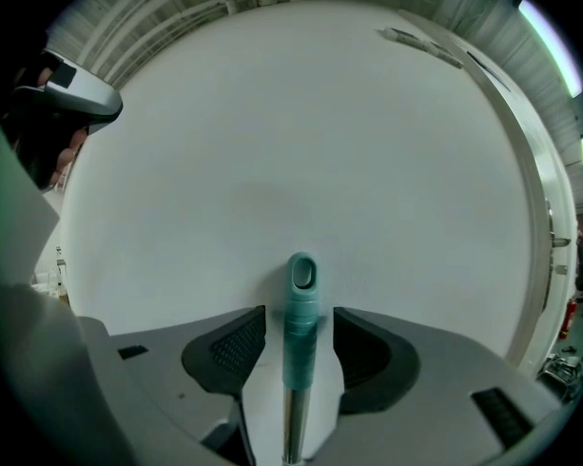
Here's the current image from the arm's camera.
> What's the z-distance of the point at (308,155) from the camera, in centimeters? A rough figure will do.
11 cm or so.
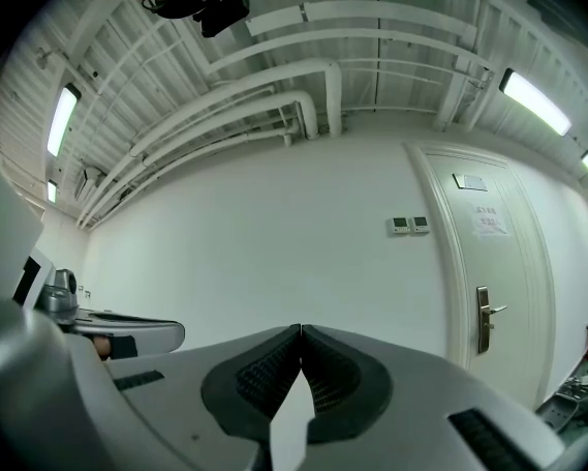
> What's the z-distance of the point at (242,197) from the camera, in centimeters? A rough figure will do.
103 cm or so.
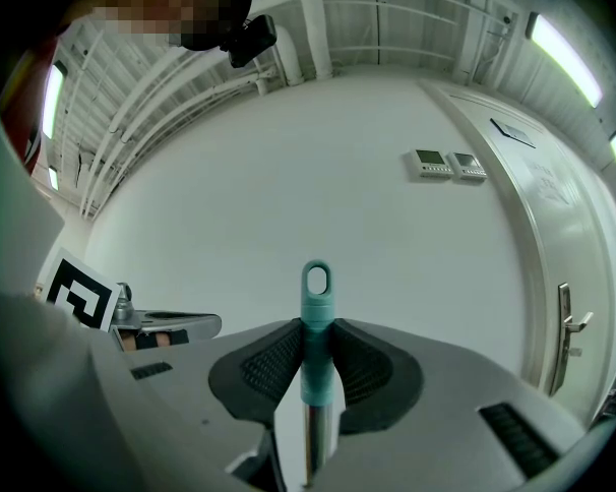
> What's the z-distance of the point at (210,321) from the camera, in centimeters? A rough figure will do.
16 cm or so.
